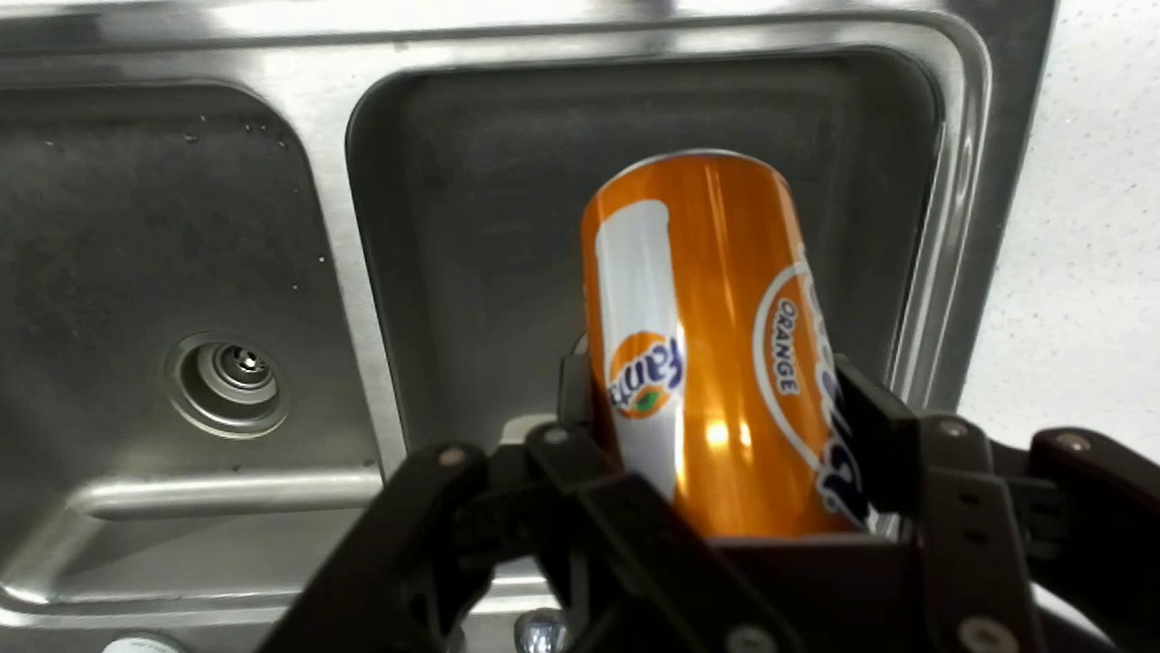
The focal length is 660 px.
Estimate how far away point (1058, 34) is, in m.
0.368
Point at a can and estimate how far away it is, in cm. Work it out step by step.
Pixel: (714, 379)
Endpoints: (594, 381), (824, 327)
Size in pixels = √((824 - 594)² + (381 - 327)²) = 236 px
Physical size ≈ 5.2 cm
Distance = focal length × physical size / size in pixels = 660 × 5.2 / 236 = 14.5 cm
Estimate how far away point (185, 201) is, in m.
0.533
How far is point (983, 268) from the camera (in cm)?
43.2
